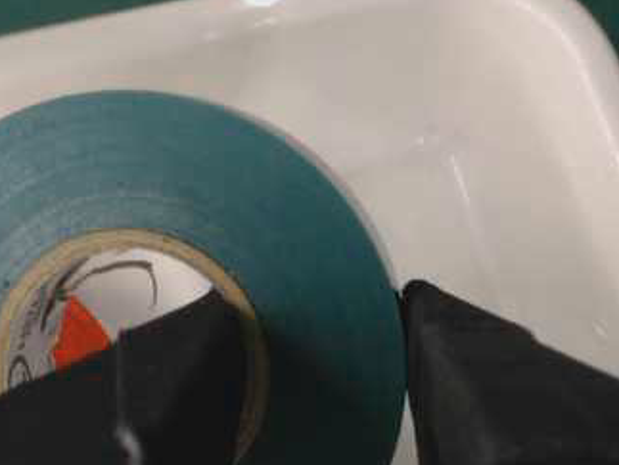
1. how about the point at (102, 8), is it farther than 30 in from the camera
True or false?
False.
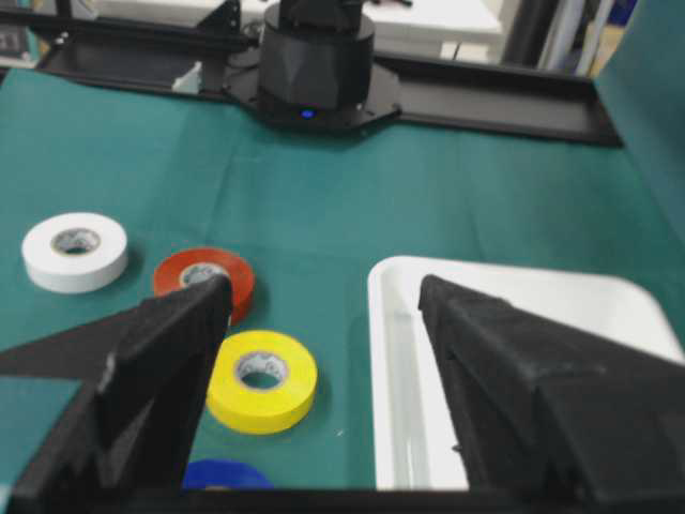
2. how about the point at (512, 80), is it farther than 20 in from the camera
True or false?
True.
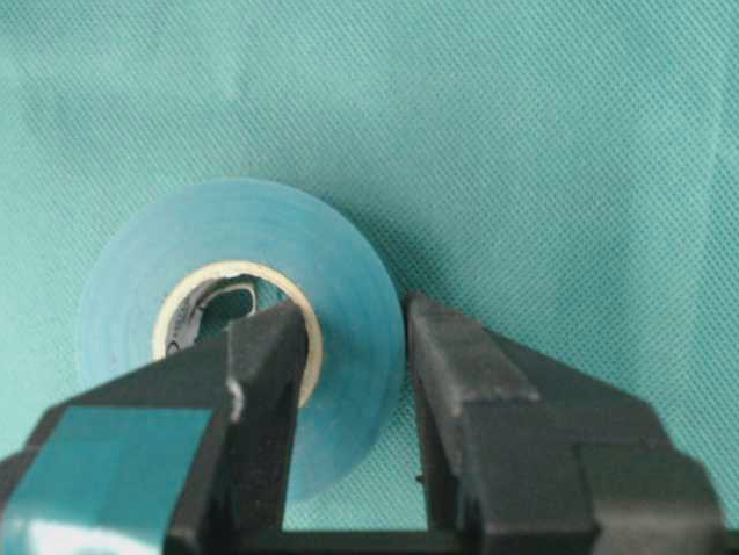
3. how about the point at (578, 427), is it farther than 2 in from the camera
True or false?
True.
